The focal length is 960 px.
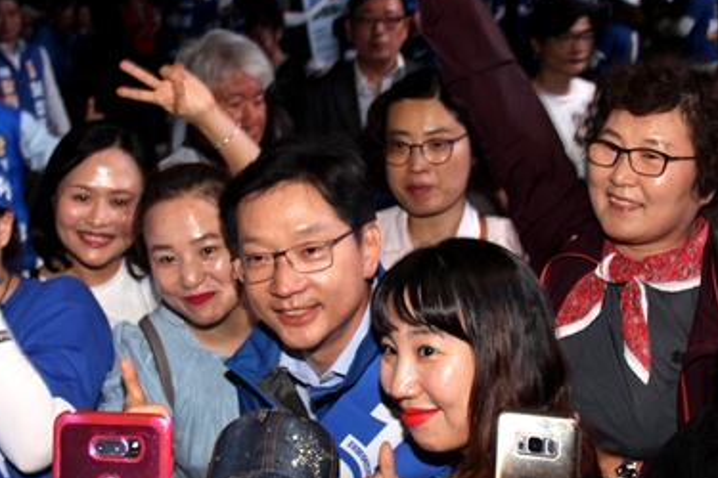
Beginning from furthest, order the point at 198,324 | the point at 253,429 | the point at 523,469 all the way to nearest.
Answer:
1. the point at 198,324
2. the point at 253,429
3. the point at 523,469

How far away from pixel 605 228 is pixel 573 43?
278cm

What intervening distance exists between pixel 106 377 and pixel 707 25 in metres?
9.18

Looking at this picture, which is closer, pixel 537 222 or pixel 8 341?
pixel 8 341

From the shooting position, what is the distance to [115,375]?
8.31ft

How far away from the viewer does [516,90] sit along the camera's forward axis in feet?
8.67

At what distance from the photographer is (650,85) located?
235 cm

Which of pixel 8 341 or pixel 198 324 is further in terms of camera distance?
pixel 198 324

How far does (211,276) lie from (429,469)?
92 centimetres

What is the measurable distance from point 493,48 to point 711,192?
2.28 ft

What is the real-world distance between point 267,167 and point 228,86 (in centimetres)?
181

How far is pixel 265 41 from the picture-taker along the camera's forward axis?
724 cm

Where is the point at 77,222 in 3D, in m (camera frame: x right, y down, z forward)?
(-0.89, -0.05, 3.06)

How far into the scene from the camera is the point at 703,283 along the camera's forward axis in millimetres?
2296

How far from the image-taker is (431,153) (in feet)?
10.3

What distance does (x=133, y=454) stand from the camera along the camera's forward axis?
136 cm

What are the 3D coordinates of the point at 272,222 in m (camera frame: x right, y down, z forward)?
(-0.21, -0.04, 2.31)

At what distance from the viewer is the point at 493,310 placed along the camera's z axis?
6.03 ft

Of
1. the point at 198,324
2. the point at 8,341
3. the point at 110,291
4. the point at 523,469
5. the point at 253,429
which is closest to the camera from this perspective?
the point at 523,469

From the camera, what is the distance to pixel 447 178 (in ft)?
10.3

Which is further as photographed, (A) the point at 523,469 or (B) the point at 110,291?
(B) the point at 110,291

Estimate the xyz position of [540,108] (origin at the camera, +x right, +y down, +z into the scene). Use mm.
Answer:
(507, -365, 2693)

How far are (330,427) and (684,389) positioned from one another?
0.82 meters
